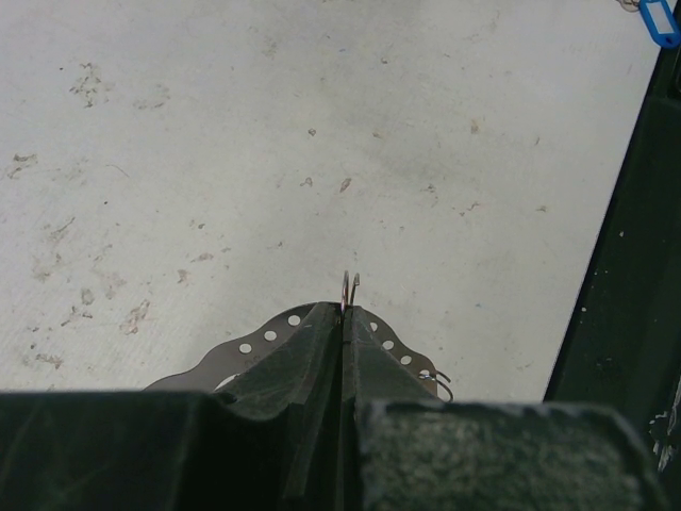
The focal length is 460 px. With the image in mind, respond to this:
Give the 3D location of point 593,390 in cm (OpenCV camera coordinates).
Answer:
(14.1, 7.5, 24.9)

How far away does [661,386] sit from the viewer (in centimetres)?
24.8

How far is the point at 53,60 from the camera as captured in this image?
330 millimetres

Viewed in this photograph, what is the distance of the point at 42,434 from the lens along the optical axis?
0.107ft

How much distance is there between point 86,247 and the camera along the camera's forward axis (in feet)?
0.924

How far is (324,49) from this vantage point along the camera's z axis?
0.330 m

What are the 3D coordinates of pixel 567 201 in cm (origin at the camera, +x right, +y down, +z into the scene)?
(14.5, -3.4, 28.8)

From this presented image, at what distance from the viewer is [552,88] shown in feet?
1.040

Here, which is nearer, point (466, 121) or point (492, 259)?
point (492, 259)

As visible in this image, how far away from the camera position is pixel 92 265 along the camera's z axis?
0.911 ft

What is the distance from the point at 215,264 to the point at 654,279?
0.867ft

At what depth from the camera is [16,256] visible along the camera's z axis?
281mm

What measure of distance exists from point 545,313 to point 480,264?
4.7 cm

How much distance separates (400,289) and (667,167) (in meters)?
0.198

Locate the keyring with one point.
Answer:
(661, 23)

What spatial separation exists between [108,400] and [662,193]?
34.3 centimetres

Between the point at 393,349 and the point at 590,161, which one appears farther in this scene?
the point at 590,161

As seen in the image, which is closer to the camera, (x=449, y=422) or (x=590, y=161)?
(x=449, y=422)
